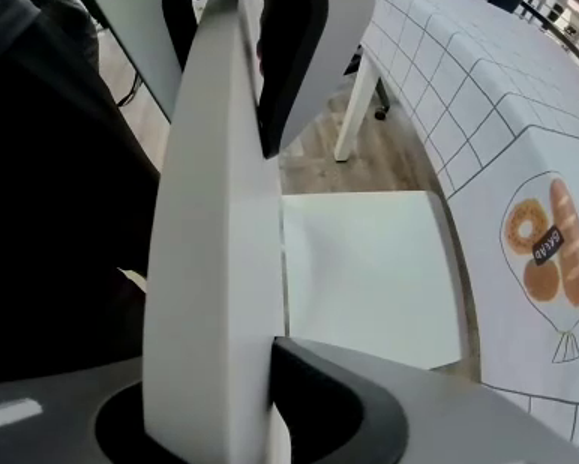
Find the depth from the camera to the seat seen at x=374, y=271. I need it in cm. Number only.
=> 47
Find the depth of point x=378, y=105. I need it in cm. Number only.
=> 115
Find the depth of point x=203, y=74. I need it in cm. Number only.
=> 7
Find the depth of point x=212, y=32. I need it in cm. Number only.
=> 8
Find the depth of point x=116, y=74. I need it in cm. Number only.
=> 120
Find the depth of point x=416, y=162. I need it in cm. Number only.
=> 107
